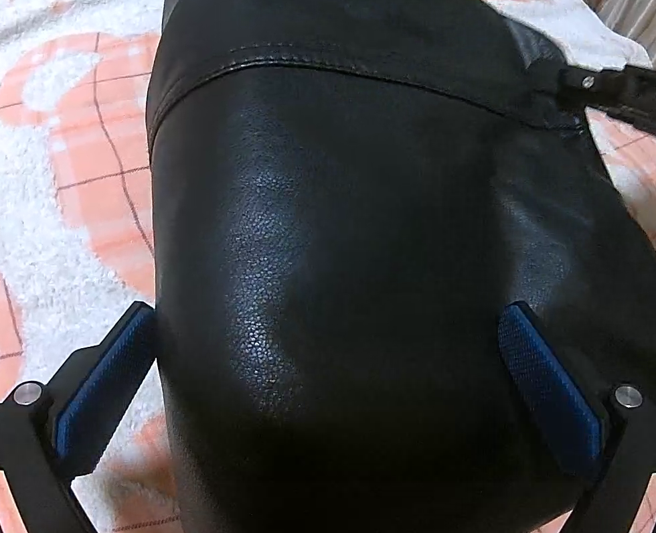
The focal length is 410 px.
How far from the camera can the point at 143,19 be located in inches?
9.01

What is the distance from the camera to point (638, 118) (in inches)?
5.69

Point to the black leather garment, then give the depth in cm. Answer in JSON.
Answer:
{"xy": [360, 205], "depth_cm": 10.3}

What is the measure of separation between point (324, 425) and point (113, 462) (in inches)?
3.80

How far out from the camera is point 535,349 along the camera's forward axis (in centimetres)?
8.8

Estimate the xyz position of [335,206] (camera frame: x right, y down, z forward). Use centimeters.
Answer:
(0.2, -1.4, 10.0)

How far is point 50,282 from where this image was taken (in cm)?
14.8

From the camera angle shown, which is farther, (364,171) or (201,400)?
(364,171)

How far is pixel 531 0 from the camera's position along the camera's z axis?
38.8 centimetres

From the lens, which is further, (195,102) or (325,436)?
(195,102)

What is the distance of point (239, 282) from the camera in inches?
3.49

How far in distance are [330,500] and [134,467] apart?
0.086 metres

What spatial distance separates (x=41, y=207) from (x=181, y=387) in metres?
0.133

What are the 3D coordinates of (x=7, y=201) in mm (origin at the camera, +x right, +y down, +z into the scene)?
(-156, -25, 157)

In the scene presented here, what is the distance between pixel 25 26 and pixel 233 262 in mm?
282

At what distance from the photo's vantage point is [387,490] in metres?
0.087

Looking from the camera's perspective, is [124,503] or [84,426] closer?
[84,426]

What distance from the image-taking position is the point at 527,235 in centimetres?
12.4
